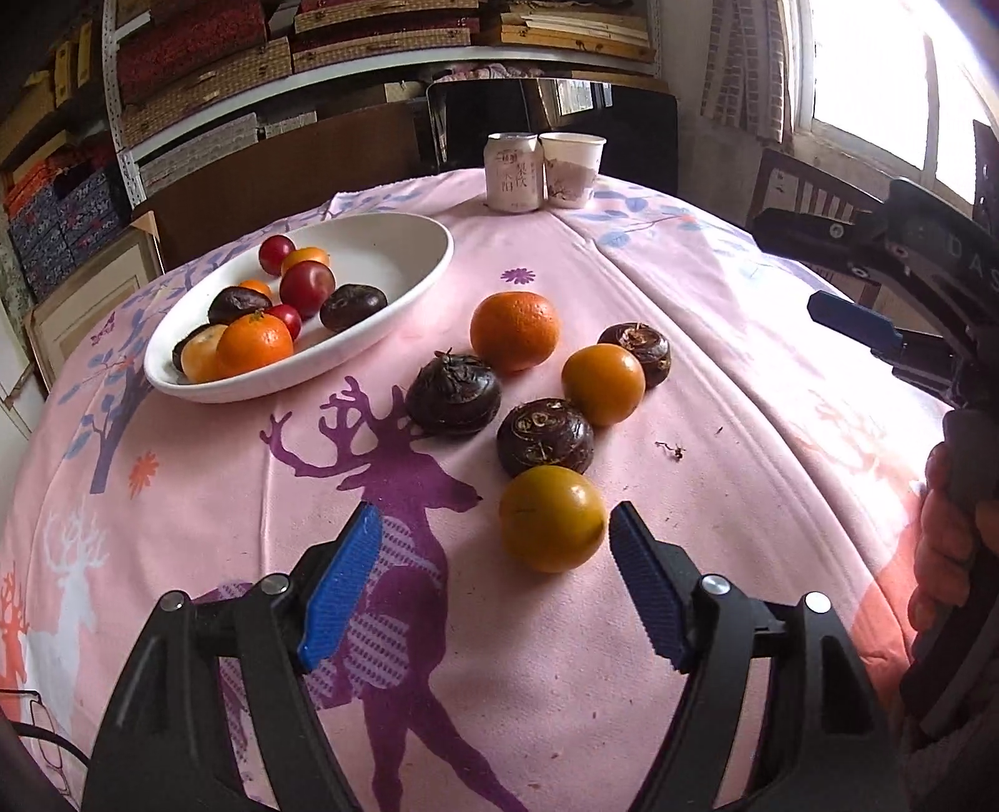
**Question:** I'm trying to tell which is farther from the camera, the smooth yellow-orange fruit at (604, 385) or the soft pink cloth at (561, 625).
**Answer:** The smooth yellow-orange fruit.

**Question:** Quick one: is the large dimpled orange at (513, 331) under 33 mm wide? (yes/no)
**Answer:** No.

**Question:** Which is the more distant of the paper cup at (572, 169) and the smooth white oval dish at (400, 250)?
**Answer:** The paper cup.

